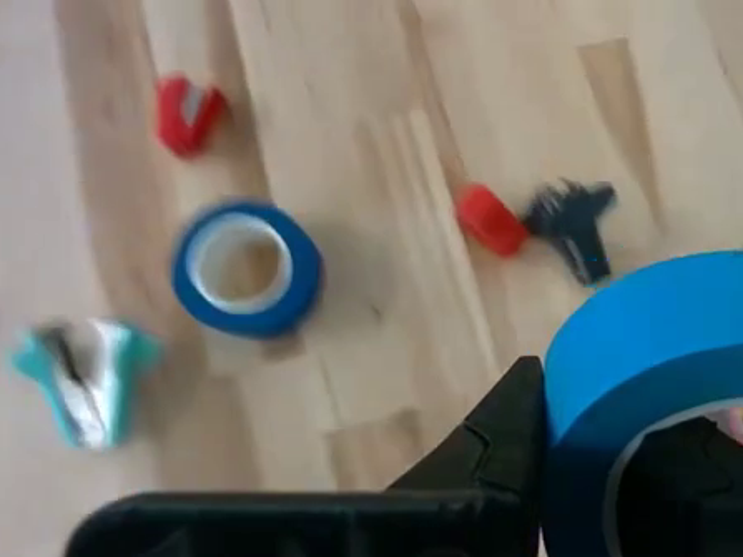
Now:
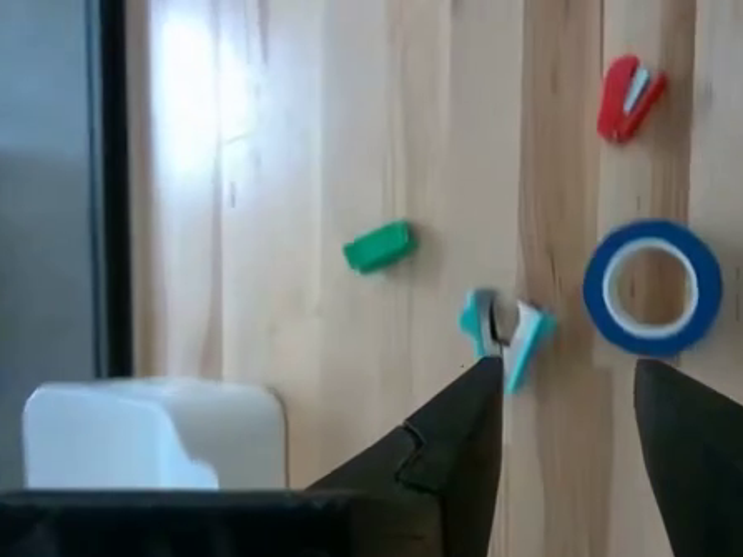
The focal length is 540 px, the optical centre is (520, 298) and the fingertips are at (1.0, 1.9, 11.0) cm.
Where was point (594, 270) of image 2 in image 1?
[178, 264]
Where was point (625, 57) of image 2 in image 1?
[176, 77]
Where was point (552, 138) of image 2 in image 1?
[116, 164]
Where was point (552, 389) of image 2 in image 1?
[171, 426]
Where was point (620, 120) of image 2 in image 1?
[182, 129]
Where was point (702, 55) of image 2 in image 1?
[253, 80]
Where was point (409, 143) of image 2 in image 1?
out of view
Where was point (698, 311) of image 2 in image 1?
[293, 269]
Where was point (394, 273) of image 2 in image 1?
out of view
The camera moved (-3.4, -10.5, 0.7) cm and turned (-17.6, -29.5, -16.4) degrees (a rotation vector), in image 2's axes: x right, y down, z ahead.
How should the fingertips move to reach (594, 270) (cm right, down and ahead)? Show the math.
In image 1: (178, 264)
Lens distortion: small
Corrected for the turn = (178, 264) rotated by (17.6, 29.5, 16.4) degrees = (522, 54)
Parallax in y = 54 − 270 = -216 px
Pixels from centre = 54 − 298 = -244 px
Depth = (focal length × move down − pixels from centre × move ahead) ÷ parallax = (540 × (-10.5) − (-244) × 0.7) ÷ (-216) = (-5670 − (-170.8)) ÷ (-216) = -5499.2 ÷ (-216) = 25.5 cm
Right of the camera = (x − centre x) × depth ÷ focal length = (594 − 520) × 25.5 ÷ 540 = 3.5 cm
Down from the camera = (y − centre y) × depth ÷ focal length = (270 − 298) × 25.5 ÷ 540 = -1.3 cm
From the fingertips = (right, down, depth) − fingertips = (3.5, -1.3, 25.5) − (1.0, 1.9, 11.0) = (2.5, -3.2, 14.5) cm
Is that point where the fingertips would close? no
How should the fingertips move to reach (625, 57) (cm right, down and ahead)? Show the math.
In image 1: (176, 77)
Lens distortion: small
Corrected for the turn = (176, 77) rotated by (17.6, 29.5, 16.4) degrees = (558, -156)
Parallax in y = -156 − 57 = -213 px
Pixels from centre = -156 − 298 = -454 px
Depth = (focal length × move down − pixels from centre × move ahead) ÷ parallax = (540 × (-10.5) − (-454) × 0.7) ÷ (-213) = (-5670 − (-317.8)) ÷ (-213) = -5352.2 ÷ (-213) = 25.1 cm
Right of the camera = (x − centre x) × depth ÷ focal length = (625 − 520) × 25.1 ÷ 540 = 4.9 cm
Down from the camera = (y − centre y) × depth ÷ focal length = (57 − 298) × 25.1 ÷ 540 = -11.2 cm
From the fingertips = (right, down, depth) − fingertips = (4.9, -11.2, 25.1) − (1.0, 1.9, 11.0) = (3.9, -13.1, 14.1) cm
Is that point where the fingertips would close? no
